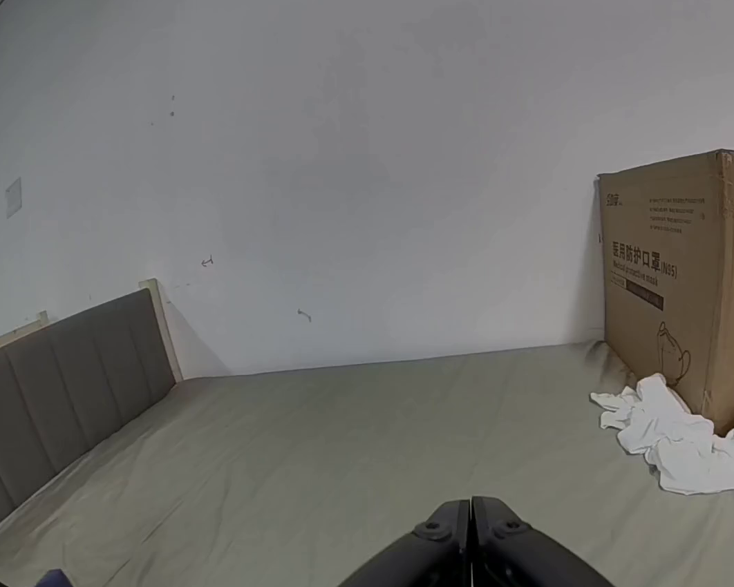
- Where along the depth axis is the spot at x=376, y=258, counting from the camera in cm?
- I'd say 115.0 centimeters.
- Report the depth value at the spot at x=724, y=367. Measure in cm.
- It's roughly 41.5 centimeters from the lens.
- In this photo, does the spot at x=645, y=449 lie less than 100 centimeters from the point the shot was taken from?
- yes
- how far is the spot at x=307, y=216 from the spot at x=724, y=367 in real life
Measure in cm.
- About 110.2 centimeters.
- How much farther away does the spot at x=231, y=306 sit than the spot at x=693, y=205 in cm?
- Estimated 84.7 centimeters.
